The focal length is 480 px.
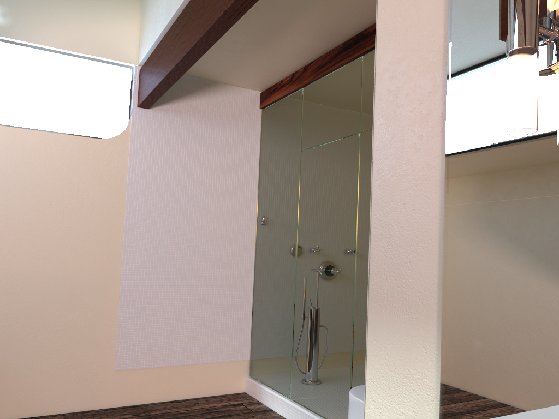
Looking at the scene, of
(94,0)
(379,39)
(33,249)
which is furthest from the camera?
(94,0)

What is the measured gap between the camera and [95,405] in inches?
136

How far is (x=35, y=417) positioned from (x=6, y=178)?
1611mm

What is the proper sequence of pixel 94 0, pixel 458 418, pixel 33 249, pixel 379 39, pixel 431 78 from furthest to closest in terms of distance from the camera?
pixel 94 0
pixel 33 249
pixel 379 39
pixel 431 78
pixel 458 418

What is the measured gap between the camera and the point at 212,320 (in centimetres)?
385

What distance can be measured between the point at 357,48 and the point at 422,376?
2.46 m

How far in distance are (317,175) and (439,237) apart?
2.37 meters

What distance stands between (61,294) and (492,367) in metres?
3.14

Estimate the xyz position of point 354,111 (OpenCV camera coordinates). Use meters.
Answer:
(0.46, -0.72, 2.97)

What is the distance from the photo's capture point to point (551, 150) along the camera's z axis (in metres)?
0.74

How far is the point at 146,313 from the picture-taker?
11.8 feet

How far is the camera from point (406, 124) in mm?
1040

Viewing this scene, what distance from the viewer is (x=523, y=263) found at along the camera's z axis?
76cm

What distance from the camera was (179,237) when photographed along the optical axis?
3727mm

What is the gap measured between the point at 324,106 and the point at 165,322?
1.98 meters

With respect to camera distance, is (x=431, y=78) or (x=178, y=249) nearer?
(x=431, y=78)

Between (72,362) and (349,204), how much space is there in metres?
2.19

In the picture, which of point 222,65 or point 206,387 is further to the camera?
point 206,387

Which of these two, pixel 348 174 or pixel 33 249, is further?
pixel 33 249

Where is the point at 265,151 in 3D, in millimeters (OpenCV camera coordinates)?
(-115, -640, 3994)

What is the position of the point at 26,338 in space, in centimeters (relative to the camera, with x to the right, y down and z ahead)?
(-169, 73, 322)

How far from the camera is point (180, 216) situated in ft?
12.3

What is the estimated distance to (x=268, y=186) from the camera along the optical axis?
12.8 feet
